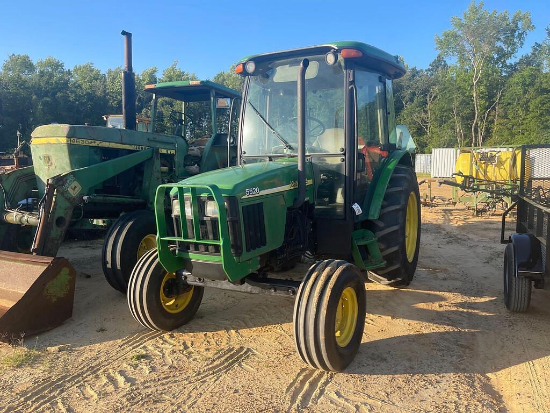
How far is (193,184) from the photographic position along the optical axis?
121 inches

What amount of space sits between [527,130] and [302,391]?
35681 millimetres

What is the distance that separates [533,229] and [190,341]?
11.9ft

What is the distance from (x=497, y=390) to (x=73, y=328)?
361 centimetres

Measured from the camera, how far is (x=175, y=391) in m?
2.84

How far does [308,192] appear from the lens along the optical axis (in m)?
3.77

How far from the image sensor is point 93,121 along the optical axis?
2688cm

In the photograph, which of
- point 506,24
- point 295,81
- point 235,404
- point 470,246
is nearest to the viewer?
point 235,404

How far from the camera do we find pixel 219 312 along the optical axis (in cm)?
433

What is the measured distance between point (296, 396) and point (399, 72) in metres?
3.85

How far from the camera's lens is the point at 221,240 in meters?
2.95

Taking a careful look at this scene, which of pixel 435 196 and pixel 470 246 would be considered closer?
pixel 470 246

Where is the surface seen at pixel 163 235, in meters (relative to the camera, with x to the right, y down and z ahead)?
(-0.89, 0.23, 3.30)

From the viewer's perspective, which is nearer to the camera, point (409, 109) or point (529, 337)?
point (529, 337)

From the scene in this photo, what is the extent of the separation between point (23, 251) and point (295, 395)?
4.50 meters

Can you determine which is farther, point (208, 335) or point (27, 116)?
point (27, 116)

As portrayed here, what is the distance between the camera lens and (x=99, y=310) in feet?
14.2

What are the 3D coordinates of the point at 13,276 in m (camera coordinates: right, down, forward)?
(-2.44, 0.65, 3.84)

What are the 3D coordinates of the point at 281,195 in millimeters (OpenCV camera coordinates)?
(52, -92, 3443)

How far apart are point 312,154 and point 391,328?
6.02 ft

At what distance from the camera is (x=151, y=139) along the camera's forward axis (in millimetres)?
5840

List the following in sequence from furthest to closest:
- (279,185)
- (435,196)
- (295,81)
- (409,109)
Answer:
(409,109), (435,196), (295,81), (279,185)

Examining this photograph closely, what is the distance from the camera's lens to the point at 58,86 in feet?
88.6
